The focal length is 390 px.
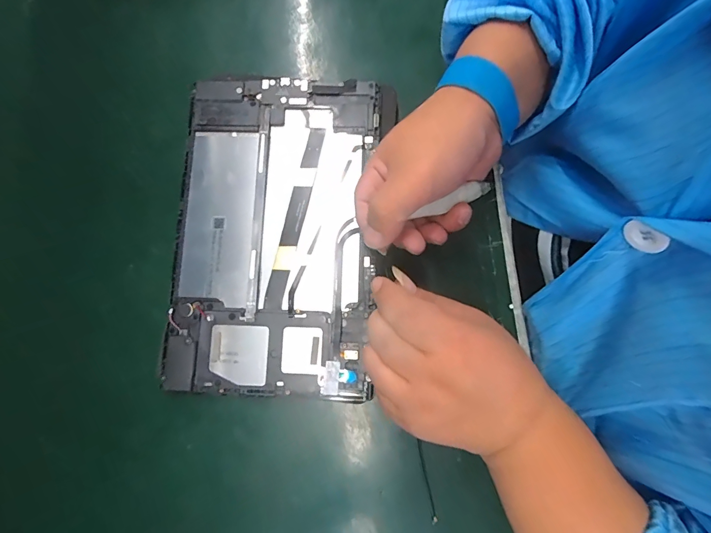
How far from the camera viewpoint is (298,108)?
30.4 centimetres

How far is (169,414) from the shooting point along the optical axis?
0.283m

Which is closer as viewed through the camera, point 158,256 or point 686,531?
point 686,531

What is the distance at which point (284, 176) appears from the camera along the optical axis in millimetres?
296

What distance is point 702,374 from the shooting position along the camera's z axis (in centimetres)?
16.2

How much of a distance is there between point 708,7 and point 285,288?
260mm

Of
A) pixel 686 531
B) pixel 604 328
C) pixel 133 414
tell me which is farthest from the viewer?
pixel 133 414

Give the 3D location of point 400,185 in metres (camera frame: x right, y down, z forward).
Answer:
(0.025, -0.045, 0.213)

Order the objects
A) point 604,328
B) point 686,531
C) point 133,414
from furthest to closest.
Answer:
point 133,414 → point 604,328 → point 686,531

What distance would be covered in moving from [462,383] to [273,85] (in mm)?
260

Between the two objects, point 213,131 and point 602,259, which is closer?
point 602,259

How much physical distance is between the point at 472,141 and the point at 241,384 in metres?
0.218

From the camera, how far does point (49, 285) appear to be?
309 mm

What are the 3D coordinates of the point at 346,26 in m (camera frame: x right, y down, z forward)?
(-0.008, -0.210, 0.339)

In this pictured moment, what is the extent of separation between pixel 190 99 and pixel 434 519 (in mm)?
358

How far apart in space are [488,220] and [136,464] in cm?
31.8

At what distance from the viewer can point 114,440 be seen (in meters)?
0.281

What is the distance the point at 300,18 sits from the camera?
35.0cm

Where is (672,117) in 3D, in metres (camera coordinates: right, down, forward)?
(0.147, -0.069, 0.180)

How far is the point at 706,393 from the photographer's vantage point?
6.31 inches

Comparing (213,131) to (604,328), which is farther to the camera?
(213,131)

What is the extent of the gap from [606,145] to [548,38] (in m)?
0.068

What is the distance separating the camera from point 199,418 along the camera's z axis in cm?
28.3
